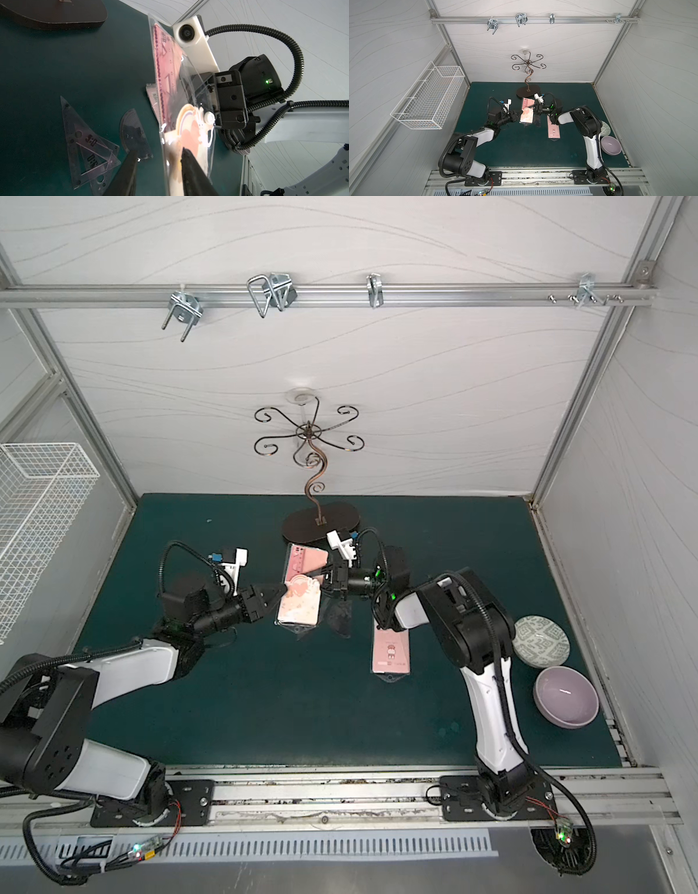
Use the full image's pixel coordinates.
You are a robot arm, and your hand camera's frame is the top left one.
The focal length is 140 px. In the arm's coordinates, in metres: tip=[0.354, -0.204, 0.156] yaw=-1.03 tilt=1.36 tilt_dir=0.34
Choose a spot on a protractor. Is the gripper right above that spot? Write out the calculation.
Protractor: at (134, 134)
Where the gripper would land: (160, 157)
Gap right in the image: about 0.068 m (measured in the arm's xy plane; from this camera angle, the point appears left of the landing spot)
Gap up in the image: about 0.088 m
Image right, in the arm's axes = (cos(yaw), sin(yaw)) = (cos(-1.03), sin(-1.03)) = (0.515, -0.857)
Image up, in the arm's axes = (-sin(yaw), cos(yaw)) = (0.857, 0.515)
Move = gap right * image right + gap up * image up = 0.068 * (0.515, -0.857) + 0.088 * (0.857, 0.515) = (0.110, -0.013) m
New position = tip + move = (0.354, -0.204) + (0.110, -0.013) = (0.464, -0.217) m
Length of the move = sqrt(0.110^2 + (-0.013)^2) = 0.111 m
Lined up (within 0.02 m)? 0.111 >= 0.02, so no
